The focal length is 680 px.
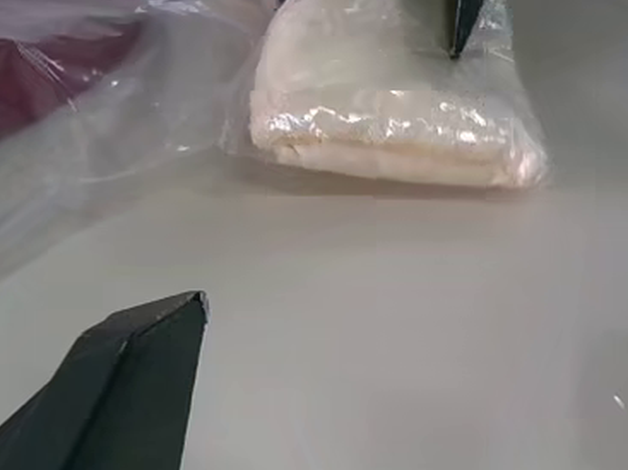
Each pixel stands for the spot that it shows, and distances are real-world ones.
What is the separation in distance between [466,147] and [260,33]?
0.273 ft

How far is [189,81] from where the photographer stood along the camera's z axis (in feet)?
0.69

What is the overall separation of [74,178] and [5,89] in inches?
1.08

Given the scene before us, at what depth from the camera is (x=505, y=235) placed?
18.2cm

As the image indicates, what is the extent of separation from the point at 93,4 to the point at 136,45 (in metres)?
0.02

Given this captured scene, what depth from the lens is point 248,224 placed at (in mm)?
181

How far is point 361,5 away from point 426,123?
43 millimetres

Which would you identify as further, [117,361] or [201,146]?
[201,146]

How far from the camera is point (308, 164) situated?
182 mm

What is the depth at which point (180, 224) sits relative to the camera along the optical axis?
18.0 centimetres

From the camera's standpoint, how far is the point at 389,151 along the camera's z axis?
0.18 meters

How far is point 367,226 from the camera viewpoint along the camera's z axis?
182mm

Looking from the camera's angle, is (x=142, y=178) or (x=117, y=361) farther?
(x=142, y=178)

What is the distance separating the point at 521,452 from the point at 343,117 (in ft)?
0.30

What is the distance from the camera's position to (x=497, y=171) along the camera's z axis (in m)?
0.18

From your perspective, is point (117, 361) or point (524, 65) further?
point (524, 65)

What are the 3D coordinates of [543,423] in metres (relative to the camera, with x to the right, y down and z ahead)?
(0.053, 0.043, 0.148)

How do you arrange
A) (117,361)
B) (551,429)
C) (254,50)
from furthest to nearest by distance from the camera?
(254,50)
(551,429)
(117,361)

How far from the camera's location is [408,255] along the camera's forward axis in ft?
0.58

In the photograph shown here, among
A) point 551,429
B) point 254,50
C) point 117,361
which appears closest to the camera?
point 117,361

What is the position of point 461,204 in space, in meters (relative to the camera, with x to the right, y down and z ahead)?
(0.041, -0.009, 0.187)

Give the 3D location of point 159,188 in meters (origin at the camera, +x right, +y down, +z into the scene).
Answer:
(-0.041, -0.012, 0.186)

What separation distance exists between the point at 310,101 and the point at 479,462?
9.7cm
